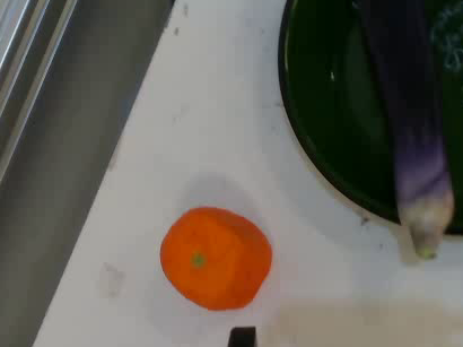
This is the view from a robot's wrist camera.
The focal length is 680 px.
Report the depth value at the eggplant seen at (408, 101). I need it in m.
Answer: It's about 0.397 m away.
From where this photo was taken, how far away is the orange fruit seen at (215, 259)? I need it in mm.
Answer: Around 395 mm.
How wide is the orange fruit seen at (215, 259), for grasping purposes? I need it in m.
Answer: My estimate is 0.066 m.
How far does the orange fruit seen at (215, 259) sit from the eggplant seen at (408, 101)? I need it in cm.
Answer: Estimated: 14.5 cm.
